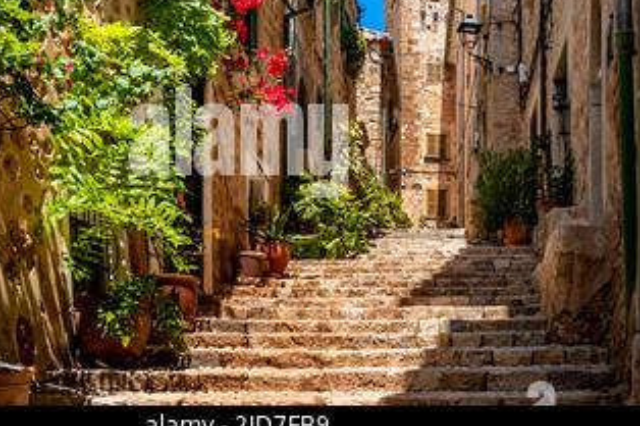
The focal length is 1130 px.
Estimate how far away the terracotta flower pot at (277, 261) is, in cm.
1212.5
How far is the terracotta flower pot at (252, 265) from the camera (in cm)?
1167.2
